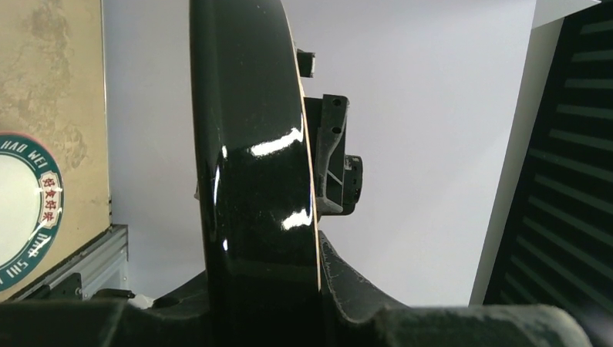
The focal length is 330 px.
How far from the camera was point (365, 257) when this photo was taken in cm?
85.1

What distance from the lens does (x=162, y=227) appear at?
2.721 ft

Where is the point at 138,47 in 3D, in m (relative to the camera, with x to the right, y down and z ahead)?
(-0.374, -0.280, 0.734)

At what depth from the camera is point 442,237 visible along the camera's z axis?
0.84 m

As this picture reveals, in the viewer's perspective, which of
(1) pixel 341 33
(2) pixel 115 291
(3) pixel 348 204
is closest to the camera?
(3) pixel 348 204

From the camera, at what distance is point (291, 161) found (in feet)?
0.25

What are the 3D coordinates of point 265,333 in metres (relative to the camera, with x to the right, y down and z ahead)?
(-0.009, 0.033, 0.069)

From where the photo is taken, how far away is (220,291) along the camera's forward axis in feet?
0.23

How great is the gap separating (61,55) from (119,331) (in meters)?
0.69

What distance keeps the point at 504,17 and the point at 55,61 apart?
35.13 inches

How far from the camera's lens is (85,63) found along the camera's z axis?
62.6 centimetres

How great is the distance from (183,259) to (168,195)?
17.3 centimetres

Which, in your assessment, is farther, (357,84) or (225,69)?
(357,84)

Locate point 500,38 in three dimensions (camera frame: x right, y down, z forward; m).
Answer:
(0.436, -0.303, 0.746)

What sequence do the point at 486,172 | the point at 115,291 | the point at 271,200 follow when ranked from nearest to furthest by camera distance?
the point at 271,200 < the point at 115,291 < the point at 486,172

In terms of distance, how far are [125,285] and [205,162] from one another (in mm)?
952

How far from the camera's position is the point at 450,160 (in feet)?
2.63

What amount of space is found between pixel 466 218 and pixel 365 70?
1.460 ft

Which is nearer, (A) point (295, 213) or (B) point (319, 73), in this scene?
(A) point (295, 213)

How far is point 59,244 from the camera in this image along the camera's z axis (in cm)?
59.6

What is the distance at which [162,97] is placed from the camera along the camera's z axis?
758 millimetres

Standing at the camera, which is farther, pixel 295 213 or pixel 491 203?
pixel 491 203

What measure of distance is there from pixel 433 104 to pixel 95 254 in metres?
0.82
